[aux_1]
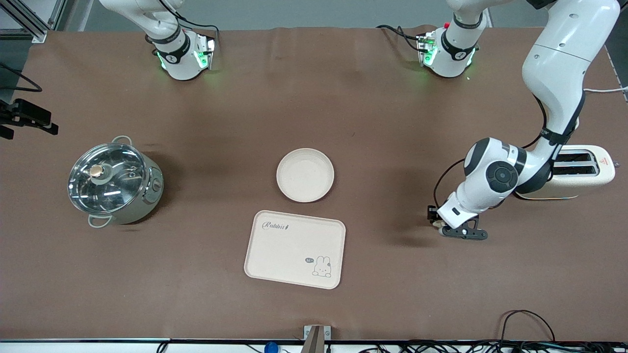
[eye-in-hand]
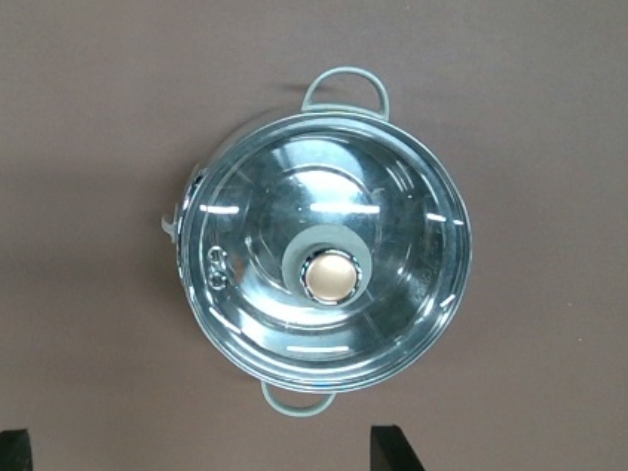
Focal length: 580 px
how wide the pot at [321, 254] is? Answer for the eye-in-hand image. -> It's about 24.0 cm across.
